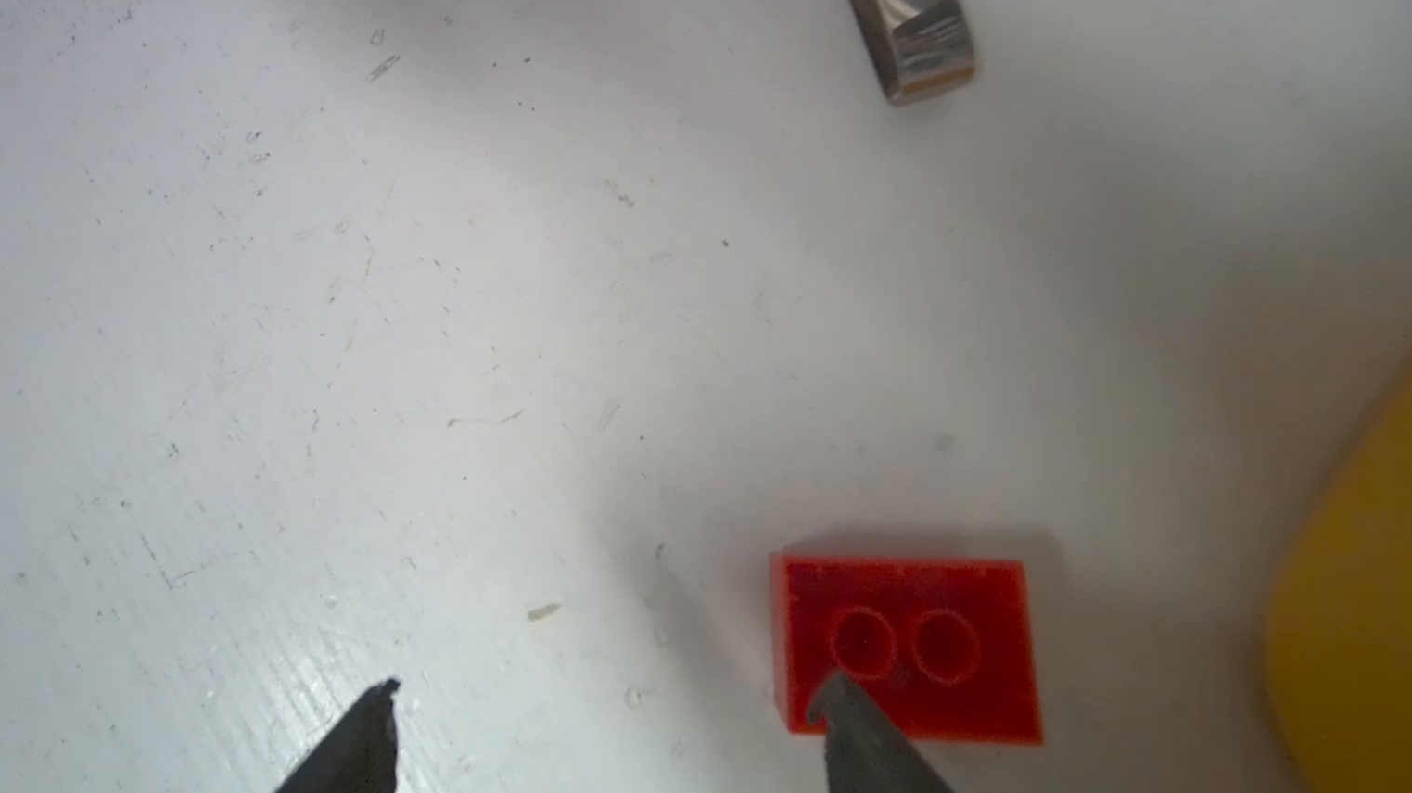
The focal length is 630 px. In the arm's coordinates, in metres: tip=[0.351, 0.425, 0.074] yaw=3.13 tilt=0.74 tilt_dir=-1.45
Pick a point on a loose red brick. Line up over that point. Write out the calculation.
Loose red brick: pixel (941, 633)
Going straight down, the gripper lands at: (637, 650)
Gap right in the image ≈ 0.064 m
Gap up in the image ≈ 0.007 m
Image right, in the arm's axes = (cos(yaw), sin(yaw)) = (cos(3.13), sin(3.13)) = (-1.000, 0.012)
Image up, in the arm's axes = (-sin(yaw), cos(yaw)) = (-0.012, -1.000)
Move = gap right × image right + gap up × image up = 0.064 × (-1.000, 0.012) + 0.007 × (-0.012, -1.000) = (-0.064, -0.006) m
Target = tip + move = (0.351, 0.425) + (-0.064, -0.006) = (0.287, 0.419) m
Distance to move = √((-0.064)² + (-0.006)²) = 0.064 m
Lined up before moving (within 0.02 m)? 0.064 ≥ 0.02, so no
